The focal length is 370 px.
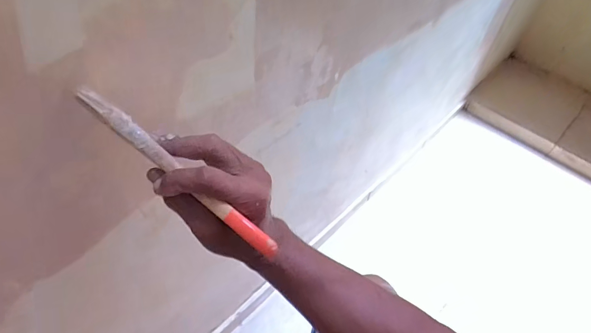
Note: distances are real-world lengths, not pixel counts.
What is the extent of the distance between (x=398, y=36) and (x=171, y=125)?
22.04 inches

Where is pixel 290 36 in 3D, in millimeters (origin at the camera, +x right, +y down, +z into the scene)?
(-7, -185, 533)

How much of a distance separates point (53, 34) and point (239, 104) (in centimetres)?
25.5

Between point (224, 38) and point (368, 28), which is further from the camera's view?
point (368, 28)

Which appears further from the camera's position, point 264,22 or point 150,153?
point 264,22

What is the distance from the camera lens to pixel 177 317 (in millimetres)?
742

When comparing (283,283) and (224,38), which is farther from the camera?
(224,38)

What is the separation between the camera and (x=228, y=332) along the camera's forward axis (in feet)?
3.415

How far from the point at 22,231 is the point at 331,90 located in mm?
520

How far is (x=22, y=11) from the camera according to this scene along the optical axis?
28.2 centimetres

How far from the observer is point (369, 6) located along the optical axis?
2.054 feet

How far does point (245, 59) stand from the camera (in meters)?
0.493

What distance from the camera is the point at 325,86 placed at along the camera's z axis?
68.9cm

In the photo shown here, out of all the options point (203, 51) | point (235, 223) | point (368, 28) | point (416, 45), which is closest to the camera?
point (235, 223)

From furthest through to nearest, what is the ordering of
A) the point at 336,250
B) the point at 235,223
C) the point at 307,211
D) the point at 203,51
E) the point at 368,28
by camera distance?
the point at 336,250 > the point at 307,211 > the point at 368,28 > the point at 203,51 > the point at 235,223

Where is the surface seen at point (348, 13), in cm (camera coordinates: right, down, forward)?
(8.4, -24.3, 59.7)

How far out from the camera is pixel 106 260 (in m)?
0.506

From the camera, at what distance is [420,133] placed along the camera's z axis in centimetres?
146.5

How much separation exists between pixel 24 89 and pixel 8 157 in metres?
0.067

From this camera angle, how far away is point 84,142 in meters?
0.376

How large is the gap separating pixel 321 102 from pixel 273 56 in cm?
20.3

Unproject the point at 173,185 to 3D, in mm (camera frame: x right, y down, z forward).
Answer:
(-95, 15, 292)

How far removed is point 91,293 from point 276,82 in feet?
1.318
